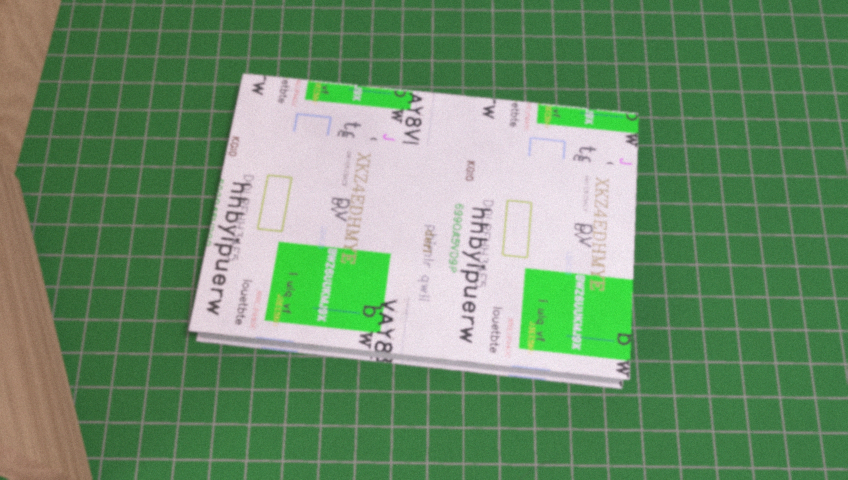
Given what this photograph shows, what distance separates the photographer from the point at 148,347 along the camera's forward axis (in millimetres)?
444

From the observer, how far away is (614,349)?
1.402 ft

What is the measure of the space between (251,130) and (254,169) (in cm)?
2.1

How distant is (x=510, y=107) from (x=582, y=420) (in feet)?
0.493

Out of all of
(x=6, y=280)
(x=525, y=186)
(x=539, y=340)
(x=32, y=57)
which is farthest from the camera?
(x=32, y=57)

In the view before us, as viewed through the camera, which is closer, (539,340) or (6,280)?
(6,280)

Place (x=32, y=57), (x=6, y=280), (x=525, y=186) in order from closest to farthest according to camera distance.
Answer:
1. (x=6, y=280)
2. (x=525, y=186)
3. (x=32, y=57)

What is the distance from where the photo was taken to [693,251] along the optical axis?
0.463 meters

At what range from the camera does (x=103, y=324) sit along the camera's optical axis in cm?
44.8

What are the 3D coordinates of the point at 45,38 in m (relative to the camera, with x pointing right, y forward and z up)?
(-0.191, 0.499, 0.102)

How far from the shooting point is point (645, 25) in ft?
1.675

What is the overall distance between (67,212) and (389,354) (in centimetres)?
17.0

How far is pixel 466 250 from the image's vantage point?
44.4 centimetres

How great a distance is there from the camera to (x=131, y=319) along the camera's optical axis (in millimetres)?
449

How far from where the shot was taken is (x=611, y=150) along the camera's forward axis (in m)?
0.464

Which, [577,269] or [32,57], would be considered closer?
[577,269]

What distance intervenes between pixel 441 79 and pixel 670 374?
0.182 m

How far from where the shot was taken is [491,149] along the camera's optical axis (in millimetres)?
464

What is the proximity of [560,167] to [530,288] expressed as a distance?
6.2cm

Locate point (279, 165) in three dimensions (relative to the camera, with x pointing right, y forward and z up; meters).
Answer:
(-0.067, 0.460, 0.035)

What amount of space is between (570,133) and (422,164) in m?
0.072

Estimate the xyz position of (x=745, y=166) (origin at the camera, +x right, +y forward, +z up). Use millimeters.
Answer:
(156, 480, 36)
